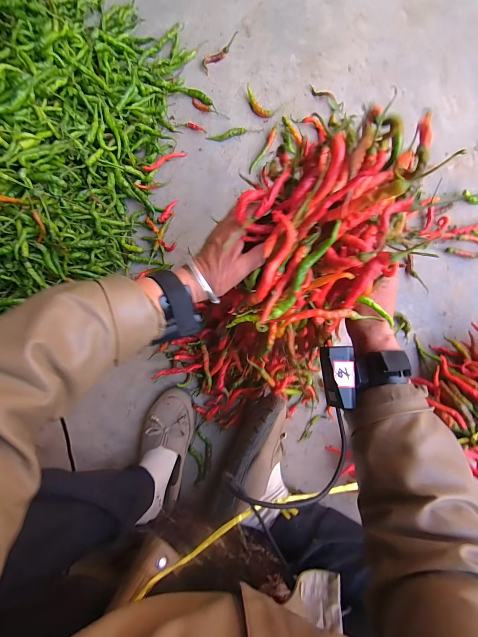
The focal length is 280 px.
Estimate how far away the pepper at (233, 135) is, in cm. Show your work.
Opposite edges: (209, 140), (255, 129)
Actual size: about 9.9 cm
Size in the image = sqrt((255 - 209)^2 + (140 - 129)^2) = 47 px
Depth = focal length * actual size / size in the image = 280 * 9.9 / 47 = 59.0 cm
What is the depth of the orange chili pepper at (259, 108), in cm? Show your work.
Opposite edges: (246, 88), (274, 114)
Actual size: about 7.9 cm
Size in the image = sqrt((274 - 246)^2 + (114 - 88)^2) = 38 px
Depth = focal length * actual size / size in the image = 280 * 7.9 / 38 = 58.2 cm
